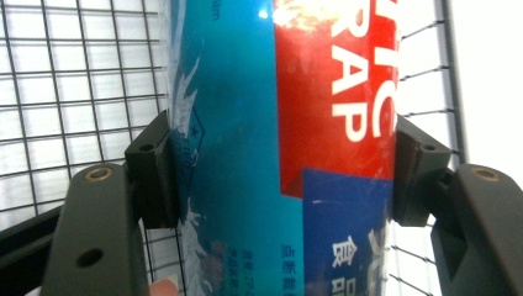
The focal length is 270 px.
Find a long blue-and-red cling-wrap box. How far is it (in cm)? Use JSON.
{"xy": [284, 64], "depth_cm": 5.5}
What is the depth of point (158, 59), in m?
0.117
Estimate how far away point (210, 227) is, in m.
0.067
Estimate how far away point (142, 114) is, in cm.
11.5
